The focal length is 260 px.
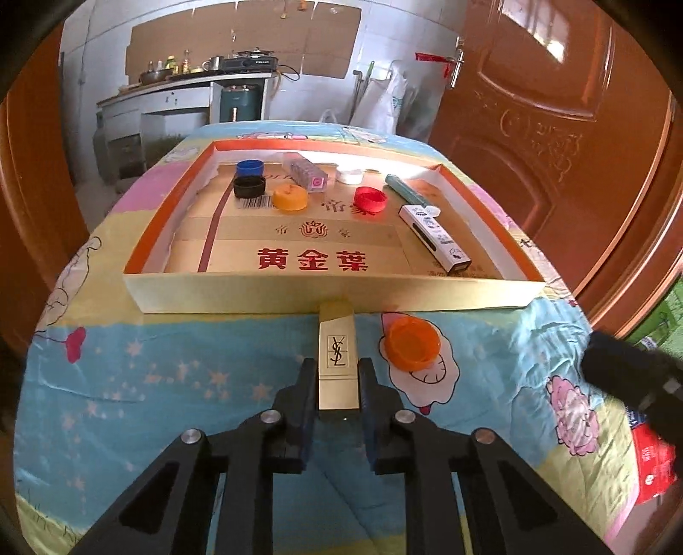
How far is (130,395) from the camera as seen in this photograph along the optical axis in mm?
95

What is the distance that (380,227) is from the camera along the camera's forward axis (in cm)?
21.5

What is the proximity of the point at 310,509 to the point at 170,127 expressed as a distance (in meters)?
2.14

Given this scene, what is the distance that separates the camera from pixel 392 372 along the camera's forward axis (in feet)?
0.44

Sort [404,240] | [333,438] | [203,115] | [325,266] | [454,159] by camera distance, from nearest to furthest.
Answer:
1. [333,438]
2. [325,266]
3. [404,240]
4. [454,159]
5. [203,115]

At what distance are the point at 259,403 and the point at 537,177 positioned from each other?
731 millimetres

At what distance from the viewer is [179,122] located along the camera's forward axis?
1.27 meters

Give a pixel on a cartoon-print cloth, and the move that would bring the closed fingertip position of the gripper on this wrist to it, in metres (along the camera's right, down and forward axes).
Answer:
[171,372], offset (-0.085, 0.003, -0.020)

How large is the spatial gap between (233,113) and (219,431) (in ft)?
5.74

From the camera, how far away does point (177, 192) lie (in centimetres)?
17.0

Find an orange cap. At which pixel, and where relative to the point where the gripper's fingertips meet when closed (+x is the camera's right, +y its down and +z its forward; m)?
[411, 345], offset (0.039, -0.009, 0.007)

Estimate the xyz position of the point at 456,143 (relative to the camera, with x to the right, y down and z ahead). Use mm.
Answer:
(420, -558, 753)

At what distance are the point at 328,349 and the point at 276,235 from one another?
103 mm

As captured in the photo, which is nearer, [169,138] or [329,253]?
[329,253]

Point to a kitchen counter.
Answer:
[192,81]

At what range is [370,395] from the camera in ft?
0.30

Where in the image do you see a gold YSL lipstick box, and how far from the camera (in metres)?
[336,350], 0.120 metres

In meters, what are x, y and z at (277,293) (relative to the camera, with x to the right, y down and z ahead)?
(-0.031, -0.003, 0.131)

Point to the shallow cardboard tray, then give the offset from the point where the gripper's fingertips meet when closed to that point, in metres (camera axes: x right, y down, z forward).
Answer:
(333, 295), offset (-0.003, -0.036, 0.009)

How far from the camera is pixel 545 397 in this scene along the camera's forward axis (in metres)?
0.14

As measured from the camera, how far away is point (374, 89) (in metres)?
1.13
